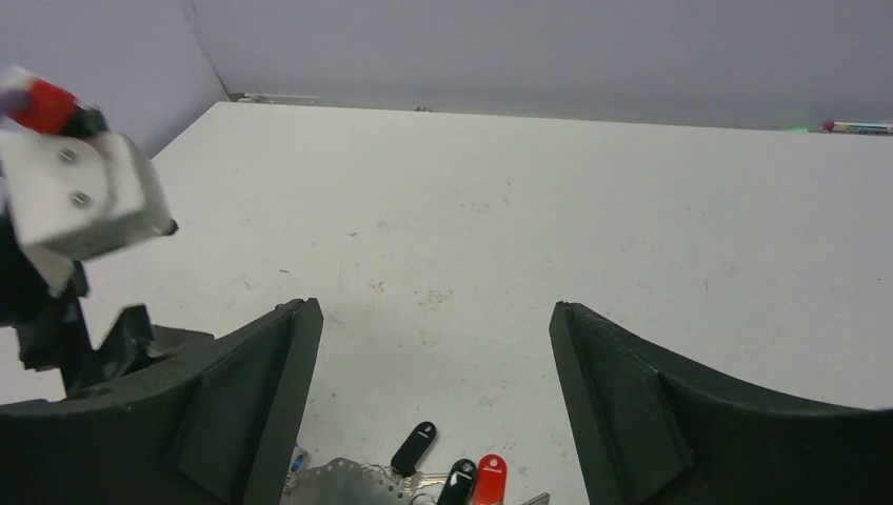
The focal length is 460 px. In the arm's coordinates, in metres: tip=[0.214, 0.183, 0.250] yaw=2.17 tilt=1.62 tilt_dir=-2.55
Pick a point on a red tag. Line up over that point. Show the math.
Red tag: at (491, 468)
Where the gripper would land: below the picture
Offset right in the picture ≈ 0.000 m
Offset up in the picture ≈ 0.029 m
Picture right, in the arm's axes = (cos(yaw), sin(yaw)) = (cos(2.17), sin(2.17)) = (-0.564, 0.826)
Picture up, in the arm's axes = (-sin(yaw), cos(yaw)) = (-0.826, -0.564)
Move = offset right * picture right + offset up * picture up = 0.000 * (-0.564, 0.826) + 0.029 * (-0.826, -0.564) = (-0.024, -0.016) m
Goal = tip + move = (0.214, 0.183) + (-0.024, -0.016) = (0.190, 0.167) m
Length of the move = sqrt((-0.024)^2 + (-0.016)^2) = 0.029 m
Lined up before moving (within 0.02 m)? 0.029 >= 0.02, so no
